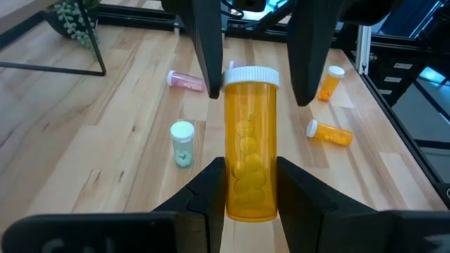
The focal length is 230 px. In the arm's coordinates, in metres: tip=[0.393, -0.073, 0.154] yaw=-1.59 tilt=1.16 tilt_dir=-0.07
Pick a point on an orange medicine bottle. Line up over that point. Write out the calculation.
Orange medicine bottle: pixel (250, 140)
Going straight down, the gripper lands at: (248, 168)
Offset right in the picture ≈ -0.003 m
Offset up in the picture ≈ -0.002 m
Picture right, in the arm's axes = (cos(yaw), sin(yaw)) = (cos(-1.59), sin(-1.59)) = (-0.019, -1.000)
Picture up, in the arm's axes = (-sin(yaw), cos(yaw)) = (1.000, -0.019)
Move = offset right × picture right + offset up × picture up = -0.003 × (-0.019, -1.000) + (-0.002) × (1.000, -0.019) = (-0.002, 0.003) m
New position = tip + move = (0.393, -0.073) + (-0.002, 0.003) = (0.391, -0.070) m
Length of the move = √((-0.002)² + 0.003²) = 0.004 m
Lined up to begin with (within 0.02 m)? 0.004 < 0.02, so yes
